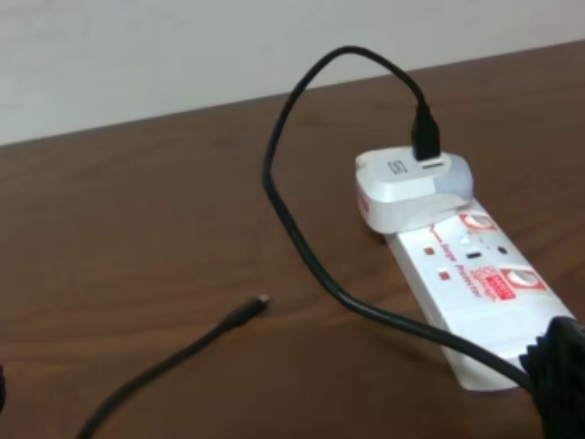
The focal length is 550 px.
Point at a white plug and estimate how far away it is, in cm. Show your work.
Position in the image: (412, 193)
Opposite edges: (360, 195), (471, 179)
Span in pixels = sqrt((471 - 360)^2 + (195 - 179)^2) = 112 px
Actual span ≈ 6.9 cm
Distance = focal length * actual span / span in pixels = 550 * 6.9 / 112 = 33.9 cm
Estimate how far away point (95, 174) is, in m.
0.526
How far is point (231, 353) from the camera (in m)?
0.315
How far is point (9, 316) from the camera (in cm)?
37.4
